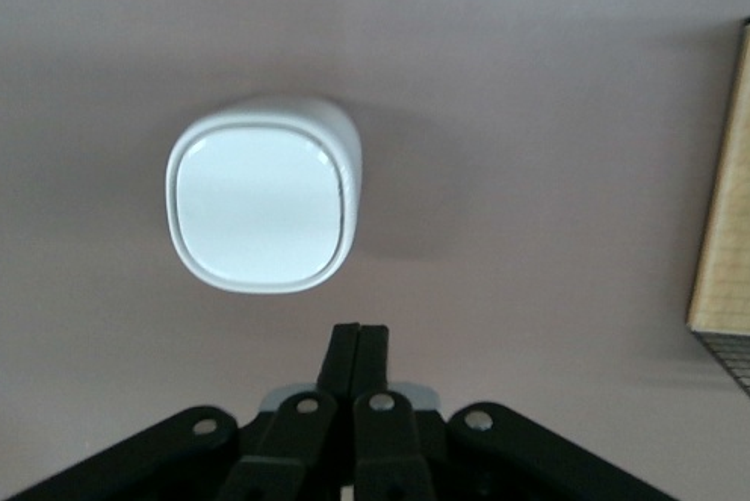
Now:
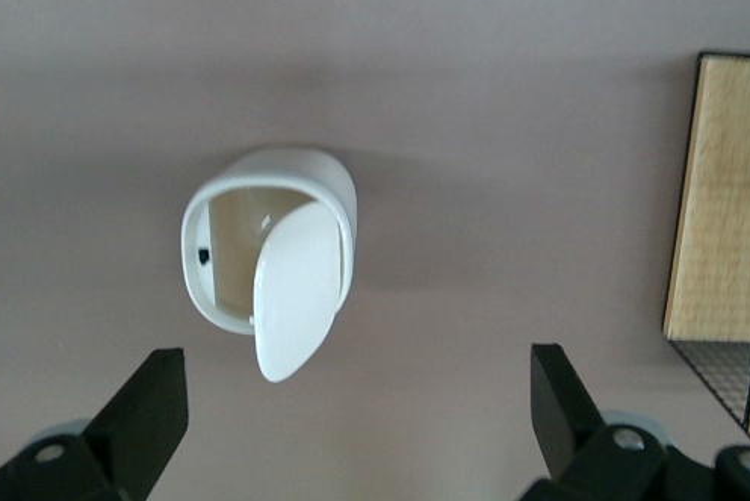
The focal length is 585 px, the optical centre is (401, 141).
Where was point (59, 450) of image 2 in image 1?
on the gripper
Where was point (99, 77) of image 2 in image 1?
[91, 10]
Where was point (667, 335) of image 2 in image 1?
[692, 326]
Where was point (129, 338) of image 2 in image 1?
[111, 296]
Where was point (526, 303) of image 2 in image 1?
[540, 283]
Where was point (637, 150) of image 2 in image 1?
[671, 122]
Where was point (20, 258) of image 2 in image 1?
out of view
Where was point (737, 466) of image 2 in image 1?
on the gripper
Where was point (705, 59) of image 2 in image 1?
out of view
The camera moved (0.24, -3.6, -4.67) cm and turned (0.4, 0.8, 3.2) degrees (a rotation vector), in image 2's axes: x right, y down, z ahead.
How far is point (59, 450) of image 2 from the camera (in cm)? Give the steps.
Match in image 1: it moves with the camera, so can't triangulate
Estimated depth ≈ 9.5 cm
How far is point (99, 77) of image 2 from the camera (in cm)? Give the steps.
Match in image 1: (91, 10)
Lens distortion: small
Without the rotation = (91, 10) rotated by (-0.4, -0.8, -3.2) degrees = (74, 31)
Disparity in y = 31 − 77 = -46 px
Pixels from centre = 31 − 141 = -110 px
Depth = (focal length × move down − pixels from centre × move ahead) ÷ disparity = (585 × (-3.6) − (-110) × (-4.67)) ÷ (-46) = (-2106 − 513.7) ÷ (-46) = -2619.7 ÷ (-46) = 56.9 cm
